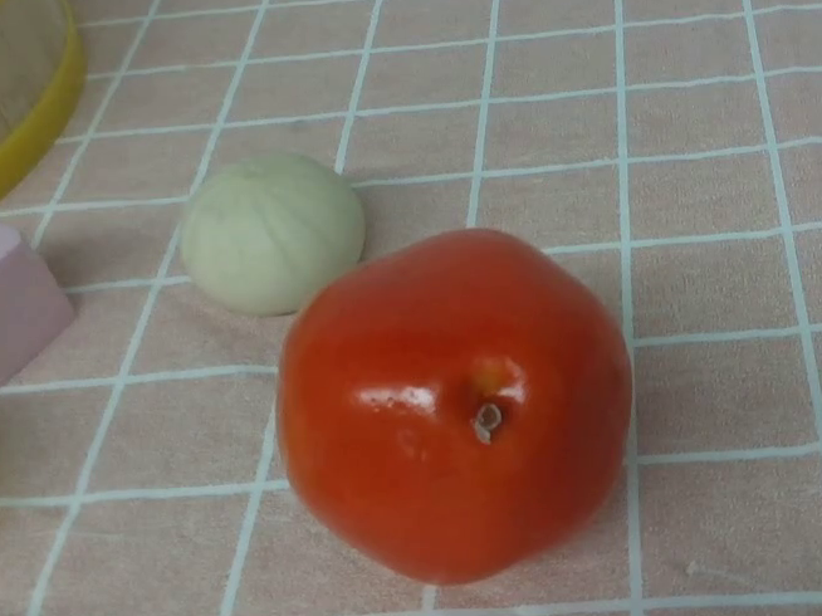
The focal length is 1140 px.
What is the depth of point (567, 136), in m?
0.386
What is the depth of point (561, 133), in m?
0.387
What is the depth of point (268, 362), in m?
0.332
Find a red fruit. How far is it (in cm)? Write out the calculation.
Pixel: (458, 385)
Edges: (288, 475), (622, 342)
Size in the image = √((622 - 288)² + (475 - 342)²) = 360 px
Real size ≈ 7.8 cm
Distance = focal length · real size / size in the image = 1140 · 7.8 / 360 = 24.7 cm
